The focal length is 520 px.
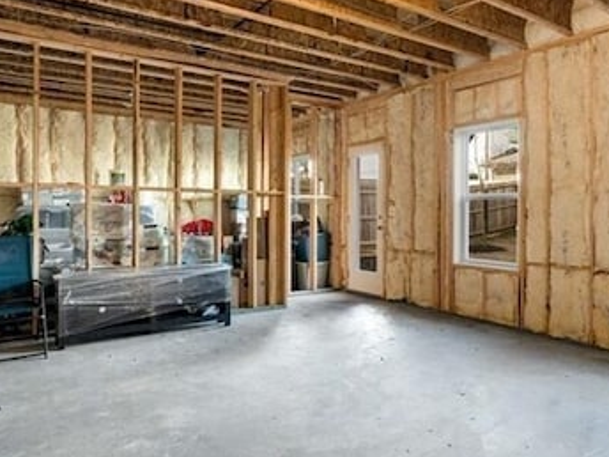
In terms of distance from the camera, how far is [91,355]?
4.77 metres

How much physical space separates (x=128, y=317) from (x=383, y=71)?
149 inches

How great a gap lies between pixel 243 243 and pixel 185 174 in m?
3.04

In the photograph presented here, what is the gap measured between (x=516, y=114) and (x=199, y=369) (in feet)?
11.8

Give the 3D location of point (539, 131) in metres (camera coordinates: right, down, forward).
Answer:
(2.19, -0.90, 4.48)

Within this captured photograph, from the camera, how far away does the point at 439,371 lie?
3.70 meters

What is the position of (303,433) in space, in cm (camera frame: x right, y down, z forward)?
(2, 107, 283)

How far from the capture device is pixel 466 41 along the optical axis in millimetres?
4815

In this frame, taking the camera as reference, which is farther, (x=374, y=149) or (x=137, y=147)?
(x=374, y=149)

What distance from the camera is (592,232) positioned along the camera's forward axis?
4.05 metres

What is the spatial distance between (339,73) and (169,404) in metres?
4.13

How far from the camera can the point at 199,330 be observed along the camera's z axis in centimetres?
548

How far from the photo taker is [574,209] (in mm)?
4197

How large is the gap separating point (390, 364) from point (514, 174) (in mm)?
6277

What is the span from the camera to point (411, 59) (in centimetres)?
510

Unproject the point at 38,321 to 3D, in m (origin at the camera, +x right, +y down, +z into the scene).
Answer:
(-2.43, 0.86, 5.55)

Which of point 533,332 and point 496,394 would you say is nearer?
point 496,394

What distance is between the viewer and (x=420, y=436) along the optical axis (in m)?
2.67

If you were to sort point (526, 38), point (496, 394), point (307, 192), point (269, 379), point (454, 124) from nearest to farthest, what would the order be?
point (496, 394)
point (269, 379)
point (526, 38)
point (454, 124)
point (307, 192)

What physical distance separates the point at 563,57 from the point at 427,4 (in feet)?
4.75

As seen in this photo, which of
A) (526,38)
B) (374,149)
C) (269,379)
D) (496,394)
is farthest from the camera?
(374,149)

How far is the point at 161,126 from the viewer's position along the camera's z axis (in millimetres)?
9218

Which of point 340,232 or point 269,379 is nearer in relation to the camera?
point 269,379
